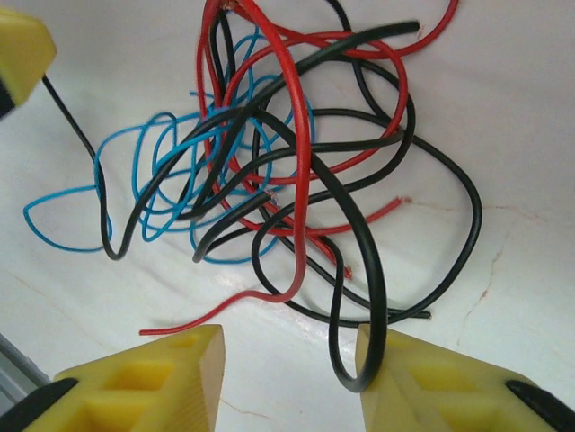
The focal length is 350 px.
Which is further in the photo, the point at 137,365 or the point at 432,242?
the point at 432,242

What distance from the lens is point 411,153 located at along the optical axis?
0.147 m

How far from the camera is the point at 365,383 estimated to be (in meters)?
0.074

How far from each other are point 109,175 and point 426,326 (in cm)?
19.9

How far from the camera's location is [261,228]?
157 millimetres

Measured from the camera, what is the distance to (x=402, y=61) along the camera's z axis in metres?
0.135

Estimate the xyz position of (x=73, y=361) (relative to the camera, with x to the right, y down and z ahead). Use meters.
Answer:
(-0.149, 0.102, 0.245)

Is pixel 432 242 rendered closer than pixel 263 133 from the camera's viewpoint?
Yes

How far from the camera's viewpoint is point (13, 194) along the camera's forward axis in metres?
0.264

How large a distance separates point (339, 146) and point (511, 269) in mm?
81

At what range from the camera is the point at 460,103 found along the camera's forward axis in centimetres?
13.9

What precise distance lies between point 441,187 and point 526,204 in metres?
0.030

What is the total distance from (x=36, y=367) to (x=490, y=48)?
0.344 m

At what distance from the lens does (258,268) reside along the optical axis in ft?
0.534

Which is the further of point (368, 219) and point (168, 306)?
point (168, 306)

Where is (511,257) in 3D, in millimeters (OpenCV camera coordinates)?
(87, 16, 134)

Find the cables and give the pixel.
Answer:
(269, 171)

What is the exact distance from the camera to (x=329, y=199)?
0.535 feet
